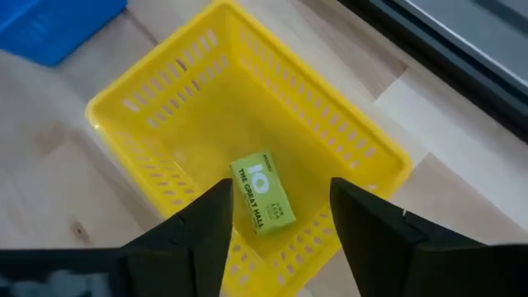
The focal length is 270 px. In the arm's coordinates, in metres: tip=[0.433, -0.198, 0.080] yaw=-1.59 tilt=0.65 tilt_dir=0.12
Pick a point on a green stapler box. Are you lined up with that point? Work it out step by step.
Green stapler box: at (264, 203)
Spot straight below the gripper: (290, 206)
Offset right in the image ~ -0.017 m
Offset up in the image ~ 0.002 m
Image right, in the arm's axes = (cos(yaw), sin(yaw)) = (cos(-1.59), sin(-1.59)) = (-0.019, -1.000)
Image up, in the arm's axes = (-sin(yaw), cos(yaw)) = (1.000, -0.019)
Move = offset right * image right + offset up * image up = -0.017 * (-0.019, -1.000) + 0.002 * (1.000, -0.019) = (0.002, 0.017) m
Goal = tip + move = (0.433, -0.198) + (0.002, 0.017) = (0.435, -0.181) m
Length of the move = sqrt(0.002**2 + 0.017**2) = 0.017 m
Lined up (within 0.02 m)? 0.017 < 0.02, so yes
